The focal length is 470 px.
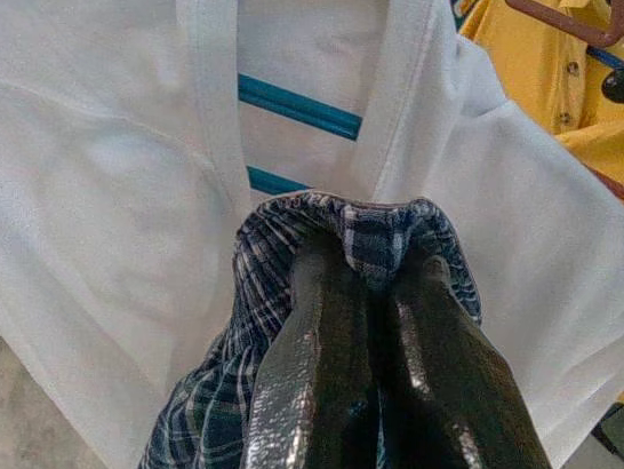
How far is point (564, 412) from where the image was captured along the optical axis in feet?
0.830

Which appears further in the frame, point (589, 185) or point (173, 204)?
point (173, 204)

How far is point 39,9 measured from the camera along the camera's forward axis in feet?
0.644

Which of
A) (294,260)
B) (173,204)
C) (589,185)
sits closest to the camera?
(294,260)

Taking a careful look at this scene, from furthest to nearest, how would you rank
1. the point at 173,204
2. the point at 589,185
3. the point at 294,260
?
the point at 173,204, the point at 589,185, the point at 294,260

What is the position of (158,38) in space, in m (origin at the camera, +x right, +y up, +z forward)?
(-0.062, 0.079, 0.191)

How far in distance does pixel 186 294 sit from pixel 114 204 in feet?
0.207

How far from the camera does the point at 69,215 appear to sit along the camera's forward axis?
26.1 centimetres

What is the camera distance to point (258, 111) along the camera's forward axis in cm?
19.9

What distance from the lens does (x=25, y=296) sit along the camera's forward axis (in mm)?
287

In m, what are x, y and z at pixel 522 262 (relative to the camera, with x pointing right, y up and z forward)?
(0.098, -0.013, 0.211)

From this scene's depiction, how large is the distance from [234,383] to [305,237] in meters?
0.044

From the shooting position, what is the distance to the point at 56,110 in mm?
222

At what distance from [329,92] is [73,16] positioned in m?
0.109

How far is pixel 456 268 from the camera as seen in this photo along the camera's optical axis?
94 millimetres

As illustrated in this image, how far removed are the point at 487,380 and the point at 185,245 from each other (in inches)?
8.39

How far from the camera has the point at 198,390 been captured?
128 millimetres

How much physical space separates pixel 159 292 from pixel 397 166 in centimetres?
16.1

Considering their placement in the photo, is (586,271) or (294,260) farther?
(586,271)

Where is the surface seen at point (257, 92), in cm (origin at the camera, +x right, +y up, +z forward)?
(-2.3, 5.9, 19.5)

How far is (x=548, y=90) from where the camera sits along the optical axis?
0.475 meters

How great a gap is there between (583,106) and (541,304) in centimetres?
31.7

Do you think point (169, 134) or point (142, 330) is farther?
point (142, 330)
